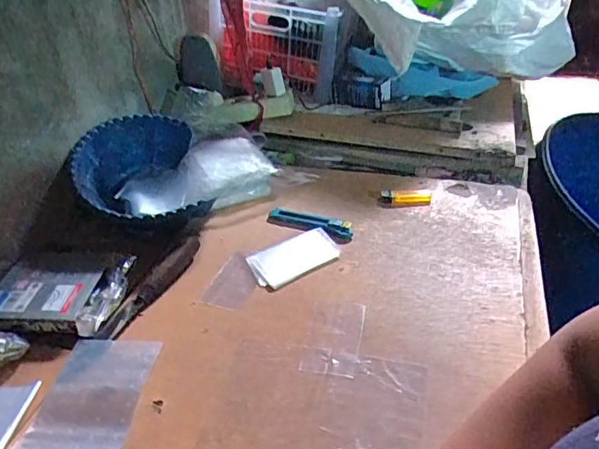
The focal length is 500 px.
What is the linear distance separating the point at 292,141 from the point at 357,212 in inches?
10.23

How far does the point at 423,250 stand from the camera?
28.08 inches

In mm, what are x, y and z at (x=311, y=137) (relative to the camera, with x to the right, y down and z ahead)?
(24, -173, 988)

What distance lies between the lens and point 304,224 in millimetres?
785

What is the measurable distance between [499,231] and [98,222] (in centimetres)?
62.1

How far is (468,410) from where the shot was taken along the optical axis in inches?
20.07

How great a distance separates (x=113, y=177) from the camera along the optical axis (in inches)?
33.18

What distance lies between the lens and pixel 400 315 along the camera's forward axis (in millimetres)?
622

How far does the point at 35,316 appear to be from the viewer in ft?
2.048

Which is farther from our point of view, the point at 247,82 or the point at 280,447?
the point at 247,82

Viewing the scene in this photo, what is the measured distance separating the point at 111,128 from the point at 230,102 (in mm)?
260

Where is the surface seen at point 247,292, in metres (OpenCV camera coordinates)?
(-0.070, 0.091, 0.670)

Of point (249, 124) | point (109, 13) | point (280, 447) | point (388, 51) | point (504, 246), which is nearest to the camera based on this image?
point (280, 447)

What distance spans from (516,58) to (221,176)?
68.7 centimetres

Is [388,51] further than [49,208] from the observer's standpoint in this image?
Yes

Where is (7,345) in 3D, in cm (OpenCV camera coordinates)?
(-34.6, 14.3, 59.4)

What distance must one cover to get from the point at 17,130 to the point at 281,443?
0.531 metres

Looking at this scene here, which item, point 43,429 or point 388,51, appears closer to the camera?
point 43,429

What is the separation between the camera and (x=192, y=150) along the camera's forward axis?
0.901 metres

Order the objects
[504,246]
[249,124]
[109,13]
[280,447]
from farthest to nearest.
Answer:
[249,124]
[109,13]
[504,246]
[280,447]

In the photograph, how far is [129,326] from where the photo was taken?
630mm

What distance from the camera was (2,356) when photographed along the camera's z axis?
0.586m

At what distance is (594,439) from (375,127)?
0.799 meters
